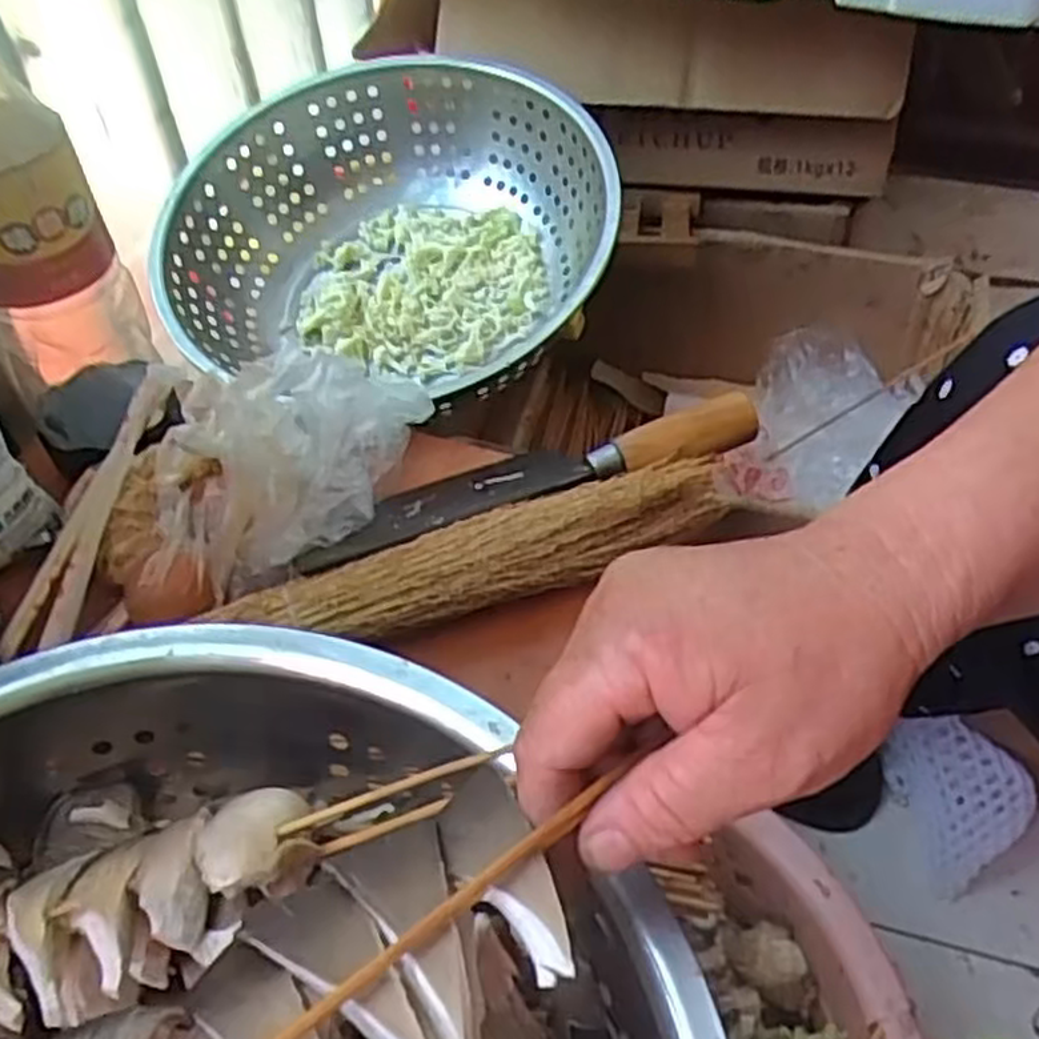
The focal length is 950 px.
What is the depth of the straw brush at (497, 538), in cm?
49.8
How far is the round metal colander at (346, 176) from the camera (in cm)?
71.6
